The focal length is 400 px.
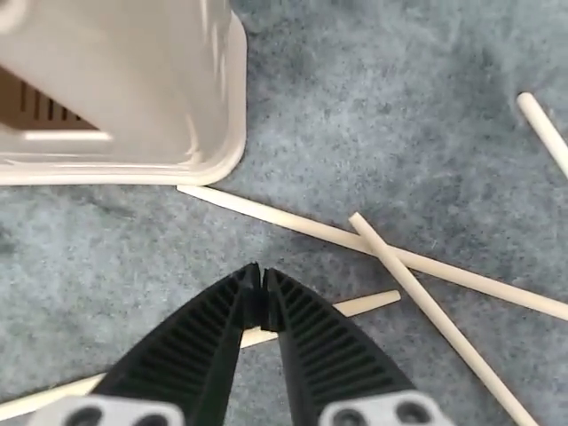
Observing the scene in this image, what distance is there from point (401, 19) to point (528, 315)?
121 millimetres

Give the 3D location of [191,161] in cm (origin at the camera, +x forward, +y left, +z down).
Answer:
(14.0, 3.1, -1.6)

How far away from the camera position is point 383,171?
0.152m

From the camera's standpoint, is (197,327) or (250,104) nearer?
(197,327)

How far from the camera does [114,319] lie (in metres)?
0.146

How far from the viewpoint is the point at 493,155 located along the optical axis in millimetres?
152

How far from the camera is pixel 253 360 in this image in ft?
0.476

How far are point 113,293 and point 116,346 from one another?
1.9cm

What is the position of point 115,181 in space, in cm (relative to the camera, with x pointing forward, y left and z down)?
(14.7, 5.9, -1.0)

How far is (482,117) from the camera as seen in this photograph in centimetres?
15.4

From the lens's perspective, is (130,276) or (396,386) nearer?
(396,386)

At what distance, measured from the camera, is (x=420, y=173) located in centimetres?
15.2

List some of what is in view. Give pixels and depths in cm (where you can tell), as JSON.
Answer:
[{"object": "basket", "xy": [133, 89]}, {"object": "loose chopstick", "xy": [293, 226], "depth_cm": 14.8}]

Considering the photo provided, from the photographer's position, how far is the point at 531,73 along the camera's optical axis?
0.155 m

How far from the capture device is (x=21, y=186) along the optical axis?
14.9cm

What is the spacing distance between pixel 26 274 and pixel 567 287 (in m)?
0.198

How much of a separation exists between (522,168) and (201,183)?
12.0 centimetres
